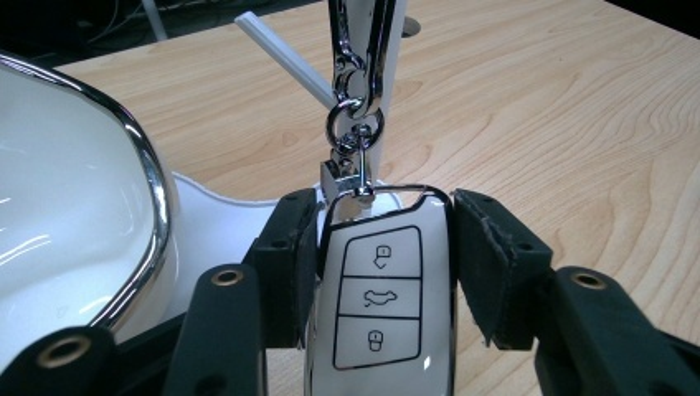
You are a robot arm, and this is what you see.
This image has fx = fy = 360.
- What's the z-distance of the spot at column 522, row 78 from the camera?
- about 30.8 centimeters
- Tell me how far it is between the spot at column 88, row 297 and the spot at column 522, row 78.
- about 33.8 centimeters
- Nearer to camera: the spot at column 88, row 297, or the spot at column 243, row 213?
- the spot at column 88, row 297
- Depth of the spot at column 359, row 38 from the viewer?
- about 8.8 centimeters
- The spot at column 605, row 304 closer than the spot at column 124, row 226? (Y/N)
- Y
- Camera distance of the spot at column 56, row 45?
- about 122.3 centimeters
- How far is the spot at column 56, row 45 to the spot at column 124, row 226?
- about 148.9 centimeters
